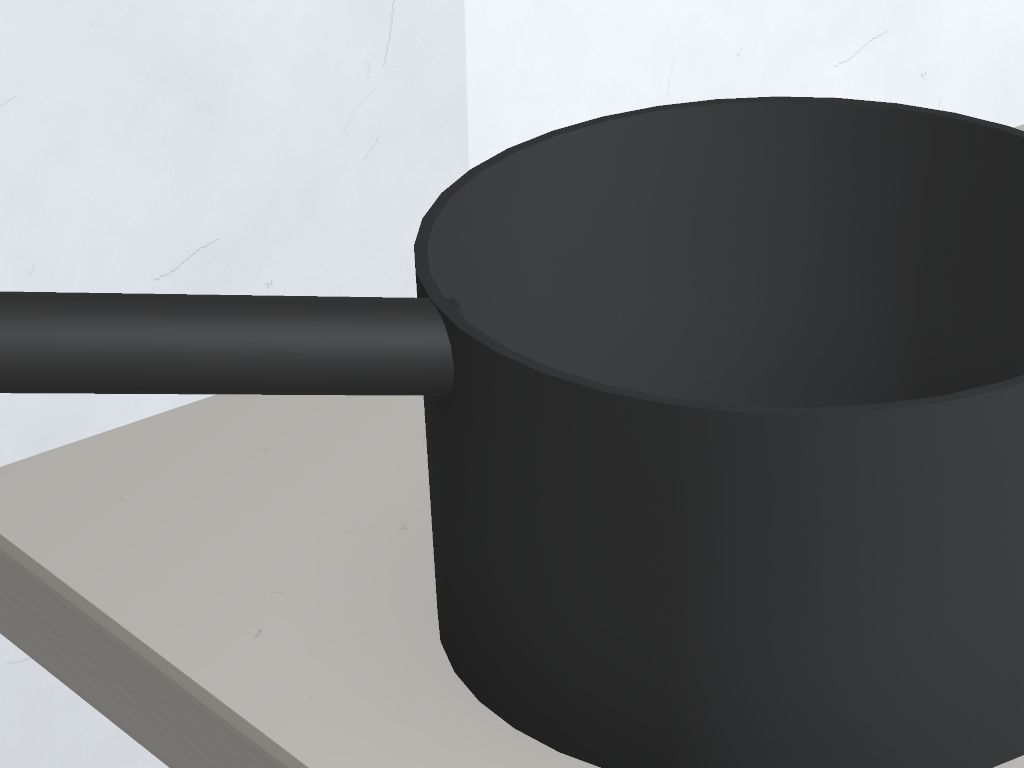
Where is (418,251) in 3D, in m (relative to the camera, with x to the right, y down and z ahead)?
(-0.021, -0.030, 0.894)

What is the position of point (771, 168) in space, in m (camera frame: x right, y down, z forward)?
(0.064, -0.053, 0.975)

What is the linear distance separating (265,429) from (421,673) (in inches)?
5.16

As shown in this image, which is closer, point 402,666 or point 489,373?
point 489,373

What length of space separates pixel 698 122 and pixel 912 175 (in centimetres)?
5.4

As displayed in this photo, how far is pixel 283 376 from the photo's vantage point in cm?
85.5

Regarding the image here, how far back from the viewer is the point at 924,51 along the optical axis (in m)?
1.62

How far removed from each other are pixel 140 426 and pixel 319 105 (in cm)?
42.9

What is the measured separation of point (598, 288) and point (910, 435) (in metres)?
0.17

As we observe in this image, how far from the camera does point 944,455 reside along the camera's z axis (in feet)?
2.72

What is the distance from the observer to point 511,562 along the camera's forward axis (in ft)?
2.85

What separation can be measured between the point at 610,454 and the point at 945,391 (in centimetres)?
17.4

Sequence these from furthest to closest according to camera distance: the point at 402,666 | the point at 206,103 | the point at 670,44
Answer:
the point at 670,44 > the point at 206,103 > the point at 402,666

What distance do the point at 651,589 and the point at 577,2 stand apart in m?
0.68

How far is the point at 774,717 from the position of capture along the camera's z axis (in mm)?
855

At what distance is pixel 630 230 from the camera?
0.97 metres

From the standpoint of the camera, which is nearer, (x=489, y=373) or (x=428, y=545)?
(x=489, y=373)

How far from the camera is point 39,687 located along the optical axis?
1.46 metres

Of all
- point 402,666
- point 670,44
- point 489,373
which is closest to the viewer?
point 489,373

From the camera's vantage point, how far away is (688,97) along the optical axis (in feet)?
5.08

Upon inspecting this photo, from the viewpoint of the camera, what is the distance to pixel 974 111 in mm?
1649

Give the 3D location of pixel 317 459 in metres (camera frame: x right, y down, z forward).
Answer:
(-0.049, 0.019, 1.010)
